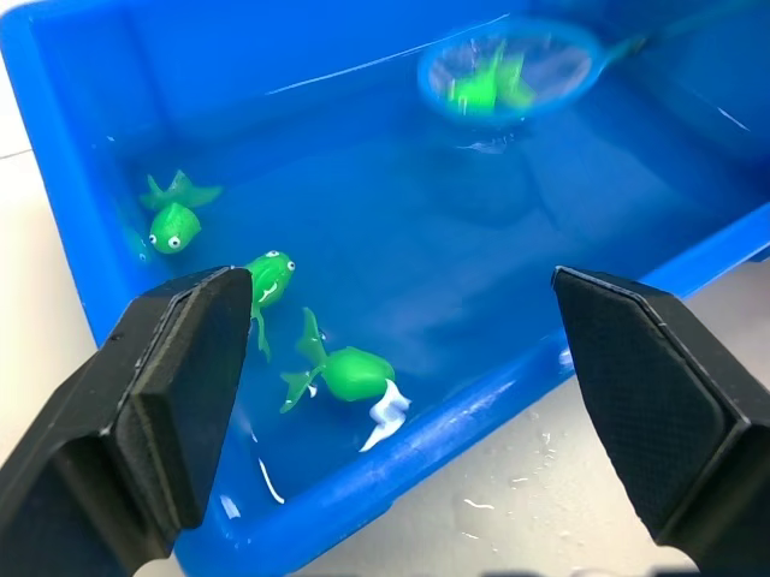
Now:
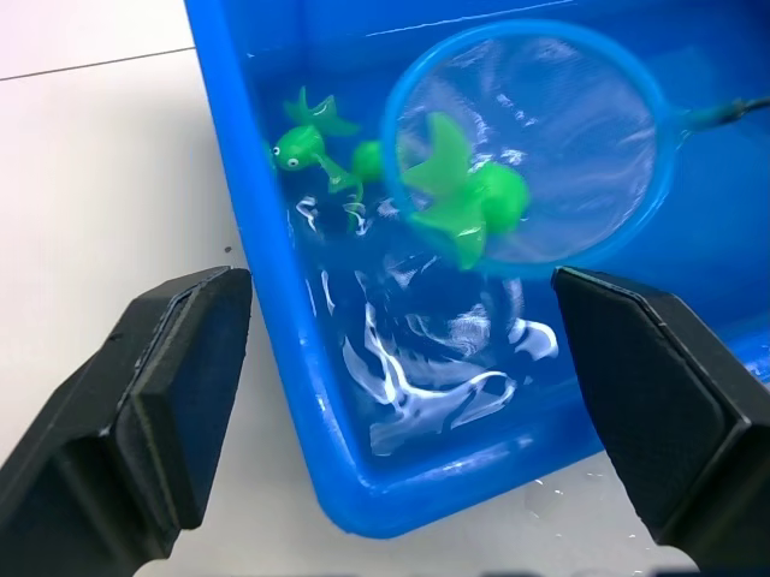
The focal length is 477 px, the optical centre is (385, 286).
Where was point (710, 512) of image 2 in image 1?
on the gripper
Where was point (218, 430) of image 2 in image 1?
on the gripper
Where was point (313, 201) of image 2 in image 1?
hidden
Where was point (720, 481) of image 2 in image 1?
on the gripper
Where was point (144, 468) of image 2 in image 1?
on the gripper
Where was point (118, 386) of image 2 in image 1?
on the gripper
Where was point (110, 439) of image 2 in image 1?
on the gripper
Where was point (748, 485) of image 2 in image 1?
on the gripper
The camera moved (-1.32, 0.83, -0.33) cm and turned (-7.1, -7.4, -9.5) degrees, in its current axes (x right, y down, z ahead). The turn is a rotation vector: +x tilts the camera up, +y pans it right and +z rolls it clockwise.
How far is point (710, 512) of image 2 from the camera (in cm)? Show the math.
In image 1: it moves with the camera, so can't triangulate
Estimated depth ≈ 6.1 cm
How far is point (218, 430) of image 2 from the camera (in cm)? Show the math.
In image 1: it moves with the camera, so can't triangulate
Estimated depth ≈ 7.5 cm
